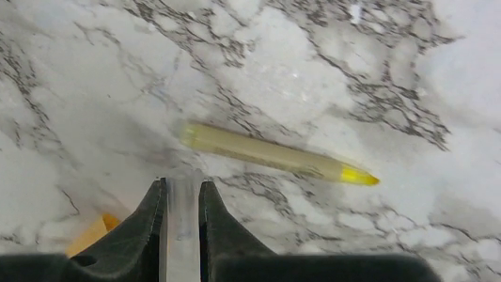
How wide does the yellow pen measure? 0.4 inches
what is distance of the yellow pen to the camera 6.4 inches
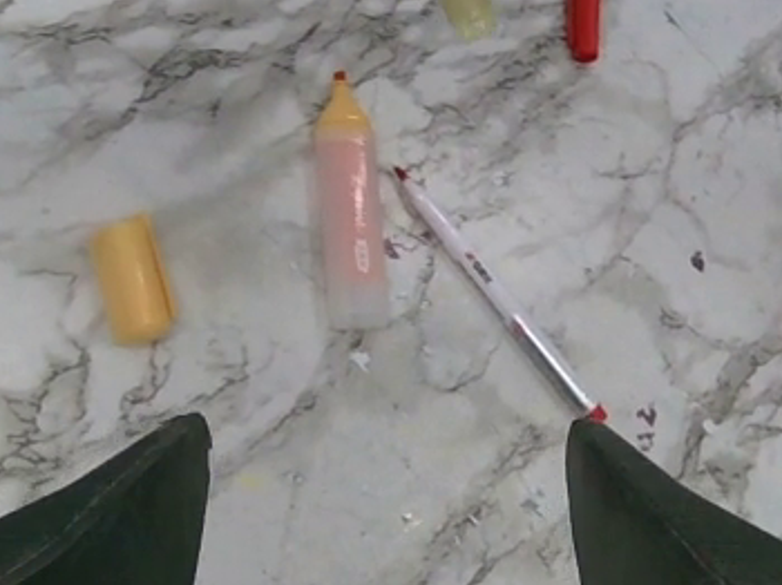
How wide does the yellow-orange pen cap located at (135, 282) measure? 0.9 inches
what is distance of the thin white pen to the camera 14.2 inches
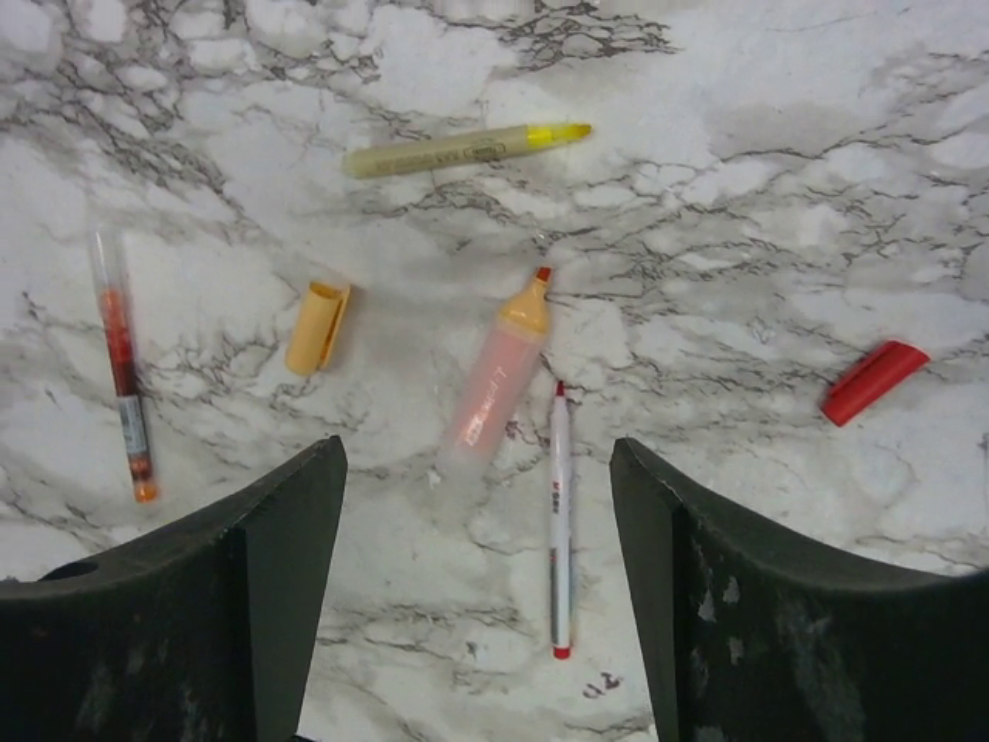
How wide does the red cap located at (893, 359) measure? 0.6 inches
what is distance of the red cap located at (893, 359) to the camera 9.2 inches
